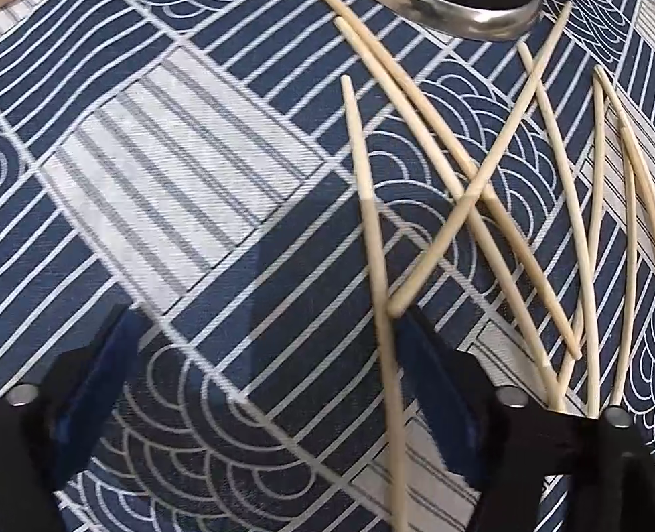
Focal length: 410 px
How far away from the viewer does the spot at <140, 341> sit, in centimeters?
11.7 centimeters
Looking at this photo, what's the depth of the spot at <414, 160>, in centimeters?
13.9 centimeters
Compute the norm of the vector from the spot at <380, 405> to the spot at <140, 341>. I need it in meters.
0.078 meters
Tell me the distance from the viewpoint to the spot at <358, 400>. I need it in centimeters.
12.5 centimeters
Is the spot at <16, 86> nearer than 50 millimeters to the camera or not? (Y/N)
N
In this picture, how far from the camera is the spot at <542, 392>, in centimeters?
13.6 centimeters
